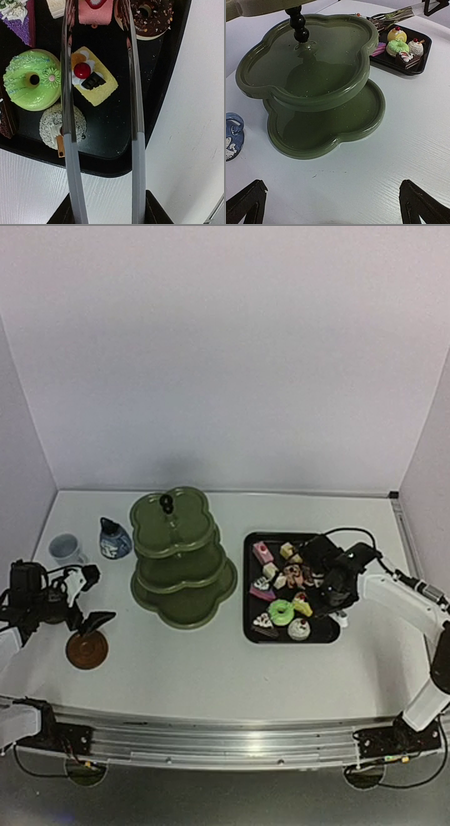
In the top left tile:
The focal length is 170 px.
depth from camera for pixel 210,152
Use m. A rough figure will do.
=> Around 0.25 m.
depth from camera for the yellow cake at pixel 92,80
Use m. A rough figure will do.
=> Around 0.14 m.
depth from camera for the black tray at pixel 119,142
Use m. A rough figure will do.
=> Around 0.22 m.
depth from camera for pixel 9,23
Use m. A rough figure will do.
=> Around 0.14 m.
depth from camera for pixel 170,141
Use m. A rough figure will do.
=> Around 0.23 m.
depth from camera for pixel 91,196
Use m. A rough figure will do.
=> Around 0.23 m.
